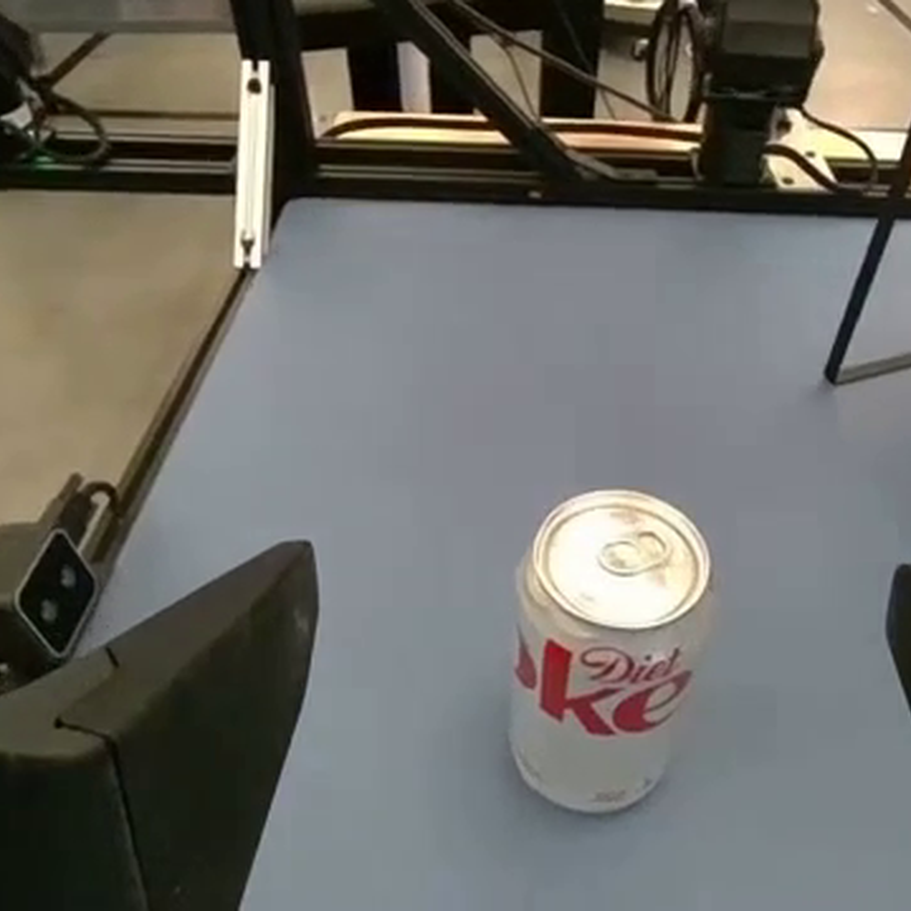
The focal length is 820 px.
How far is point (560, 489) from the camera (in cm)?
44.6
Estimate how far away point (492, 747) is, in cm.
33.7
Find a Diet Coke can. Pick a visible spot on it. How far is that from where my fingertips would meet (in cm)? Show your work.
Where the fingertips would meet: at (623, 600), depth ~ 10.9 cm
Diet Coke can: at (616, 618), depth ~ 24.0 cm
Ahead = object depth - fingertip depth = 24.0 - 10.9 = 13.1 cm
Right of the fingertips ~ 1.1 cm
Down from the fingertips ~ 2.8 cm
Distance = sqrt(ahead**2 + right**2 + down**2) = sqrt(13.1**2 + 1.1**2 + 2.8**2) = 13.4 cm
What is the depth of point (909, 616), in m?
0.10
